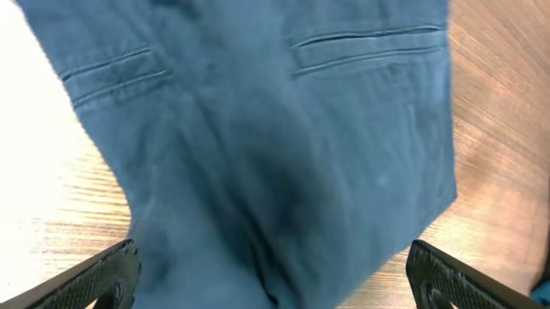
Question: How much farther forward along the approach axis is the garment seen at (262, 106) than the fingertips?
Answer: 4.4 in

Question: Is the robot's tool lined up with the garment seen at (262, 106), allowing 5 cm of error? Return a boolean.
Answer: true

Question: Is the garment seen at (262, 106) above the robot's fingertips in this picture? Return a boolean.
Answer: true

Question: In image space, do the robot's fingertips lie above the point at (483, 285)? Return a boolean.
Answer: true

